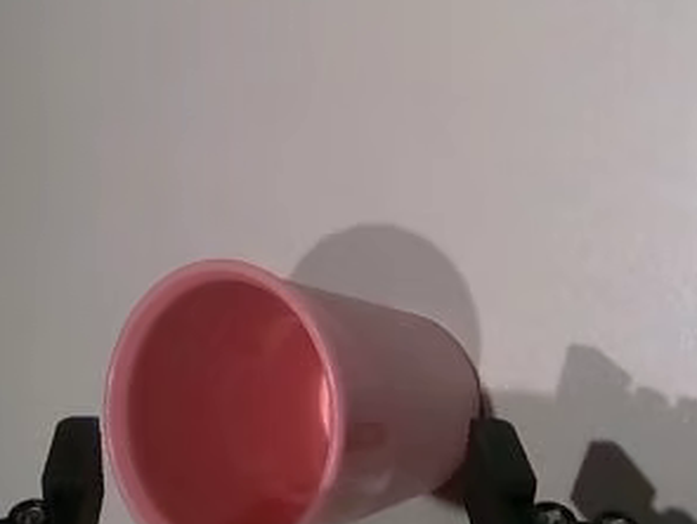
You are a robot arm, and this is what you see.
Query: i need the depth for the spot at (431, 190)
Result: Approximately 26.6 cm
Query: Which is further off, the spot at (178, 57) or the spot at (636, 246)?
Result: The spot at (178, 57)
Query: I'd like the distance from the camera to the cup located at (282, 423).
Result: Approximately 24.8 cm
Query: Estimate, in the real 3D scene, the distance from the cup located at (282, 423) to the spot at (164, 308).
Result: Approximately 5.5 cm
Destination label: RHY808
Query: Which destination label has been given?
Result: The destination label is RHY808.
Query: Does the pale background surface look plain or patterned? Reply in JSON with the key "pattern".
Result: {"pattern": "plain"}
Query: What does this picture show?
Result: A pink cup sits between the black fingers of a gripper, in front of a plain pale surface with shadows on it.
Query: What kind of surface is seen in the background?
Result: It is a plain, smooth, pale grey or off-white surface.
